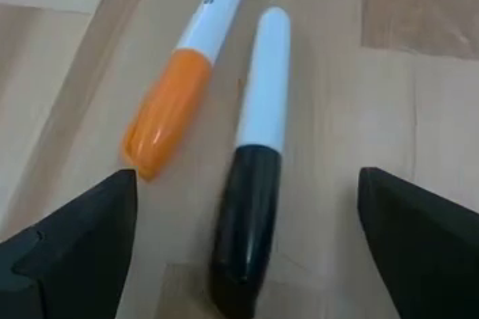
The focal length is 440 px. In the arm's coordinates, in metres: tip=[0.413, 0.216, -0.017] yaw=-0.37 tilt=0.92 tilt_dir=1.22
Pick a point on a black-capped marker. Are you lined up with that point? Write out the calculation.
Black-capped marker: at (250, 198)
Going straight down, the gripper lands at: (248, 183)
Gap right in the image ≈ 0.000 m
Gap up in the image ≈ -0.006 m
Image right, in the arm's axes = (cos(yaw), sin(yaw)) = (cos(-0.37), sin(-0.37)) = (0.932, -0.362)
Image up, in the arm's axes = (-sin(yaw), cos(yaw)) = (0.362, 0.932)
Move = gap right * image right + gap up * image up = 0.000 * (0.932, -0.362) + (-0.006) * (0.362, 0.932) = (-0.002, -0.006) m
Target = tip + move = (0.413, 0.216) + (-0.002, -0.006) = (0.411, 0.210) m
Length of the move = sqrt((-0.002)^2 + (-0.006)^2) = 0.006 m
Lined up (within 0.02 m)? 0.006 < 0.02, so yes
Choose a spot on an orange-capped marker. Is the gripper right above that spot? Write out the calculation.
Orange-capped marker: at (171, 101)
Going straight down, the gripper lands at: (248, 183)
Gap right in the image ≈ -0.019 m
Gap up in the image ≈ 0.022 m
Image right, in the arm's axes = (cos(yaw), sin(yaw)) = (cos(-0.37), sin(-0.37)) = (0.932, -0.362)
Image up, in the arm's axes = (-sin(yaw), cos(yaw)) = (0.362, 0.932)
Move = gap right * image right + gap up * image up = -0.019 * (0.932, -0.362) + 0.022 * (0.362, 0.932) = (-0.010, 0.027) m
Target = tip + move = (0.413, 0.216) + (-0.010, 0.027) = (0.403, 0.243) m
Length of the move = sqrt((-0.010)^2 + 0.027^2) = 0.029 m
Lined up (within 0.02 m)? 0.029 >= 0.02, so no
